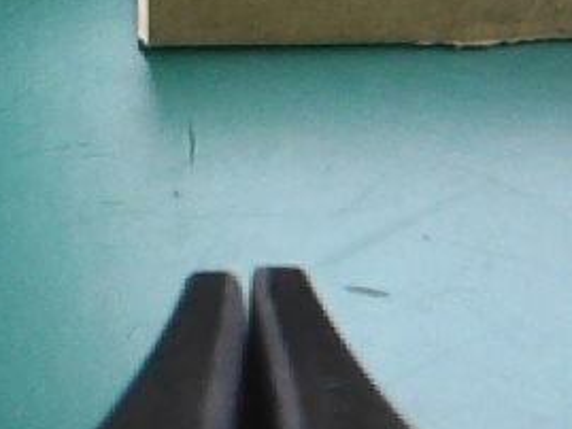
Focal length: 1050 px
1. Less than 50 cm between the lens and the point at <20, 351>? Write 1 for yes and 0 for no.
1
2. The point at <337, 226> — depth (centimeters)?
21.6
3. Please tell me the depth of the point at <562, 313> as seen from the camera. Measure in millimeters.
221
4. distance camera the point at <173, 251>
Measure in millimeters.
209
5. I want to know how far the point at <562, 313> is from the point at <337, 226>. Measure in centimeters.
4.9
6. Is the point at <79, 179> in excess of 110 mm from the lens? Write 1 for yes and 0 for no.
1
